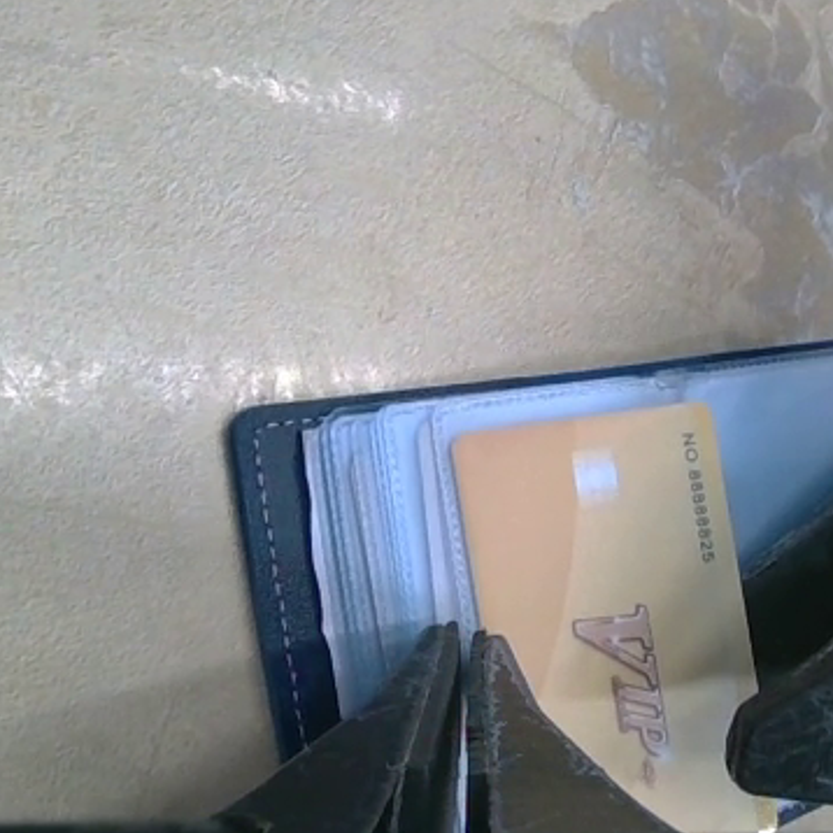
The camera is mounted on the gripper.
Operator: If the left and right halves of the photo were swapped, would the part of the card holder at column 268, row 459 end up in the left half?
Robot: no
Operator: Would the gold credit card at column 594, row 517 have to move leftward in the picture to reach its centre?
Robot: yes
